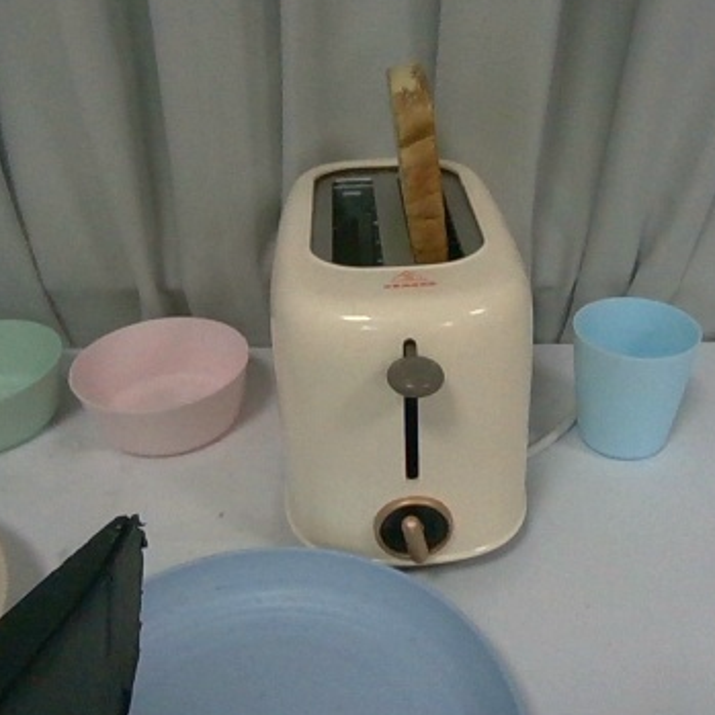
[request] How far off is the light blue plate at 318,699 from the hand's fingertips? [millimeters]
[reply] roughly 300 millimetres
